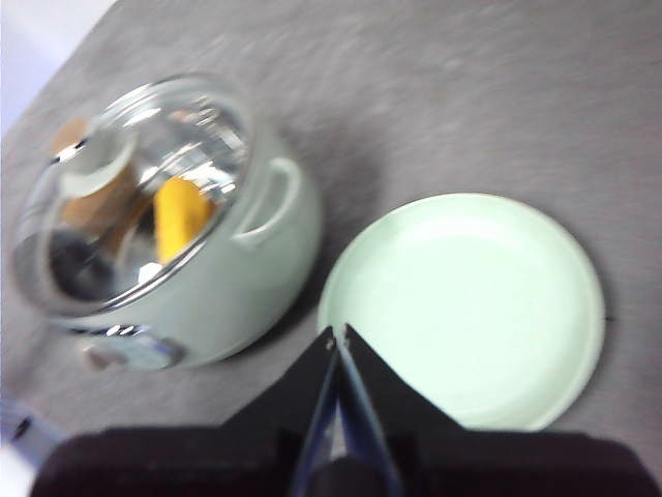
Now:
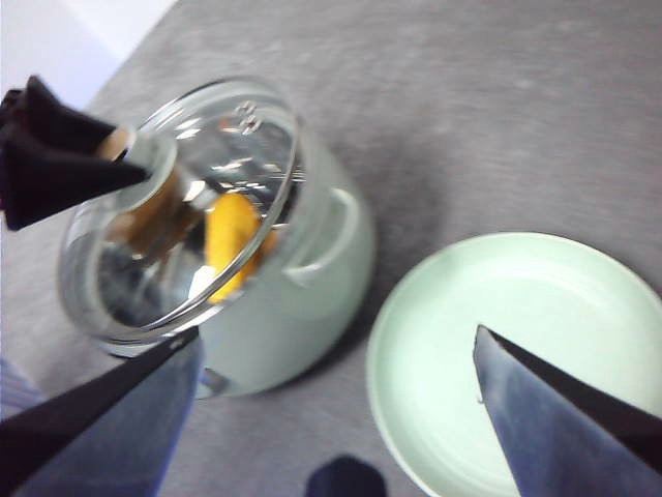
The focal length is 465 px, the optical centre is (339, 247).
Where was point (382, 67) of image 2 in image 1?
[322, 55]
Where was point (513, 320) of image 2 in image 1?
[449, 273]
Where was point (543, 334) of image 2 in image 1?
[476, 282]
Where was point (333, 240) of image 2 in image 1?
[279, 207]
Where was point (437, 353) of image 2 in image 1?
[383, 309]
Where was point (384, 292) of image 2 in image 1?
[333, 260]
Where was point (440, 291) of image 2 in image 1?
[383, 253]
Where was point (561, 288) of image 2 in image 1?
[489, 240]
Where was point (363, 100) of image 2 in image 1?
[306, 87]
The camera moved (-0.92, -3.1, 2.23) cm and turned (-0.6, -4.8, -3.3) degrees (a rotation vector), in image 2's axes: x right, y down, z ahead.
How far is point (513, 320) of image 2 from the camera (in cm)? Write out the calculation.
In image 1: (449, 273)
Lens distortion: small
Without the rotation = (449, 273) rotated by (0.6, 4.8, 3.3) degrees = (489, 276)
Parallax in y = 276 - 320 = -44 px
Pixels from centre = 276 - 247 = 29 px
Depth = (focal length · move down - pixels from centre · move ahead) / parallax = (465 · (-3.1) - 29 · 2.23) / (-44) = (-1441.5 - 64.67) / (-44) = -1506.17 / (-44) = 34.2 cm
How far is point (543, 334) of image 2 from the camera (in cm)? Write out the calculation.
In image 1: (476, 282)
Lens distortion: small
Without the rotation = (476, 282) rotated by (0.6, 4.8, 3.3) degrees = (517, 287)
Parallax in y = 287 - 334 = -47 px
Pixels from centre = 287 - 247 = 40 px
Depth = (focal length · move down - pixels from centre · move ahead) / parallax = (465 · (-3.1) - 40 · 2.23) / (-47) = (-1441.5 - 89.2) / (-47) = -1530.7 / (-47) = 32.6 cm
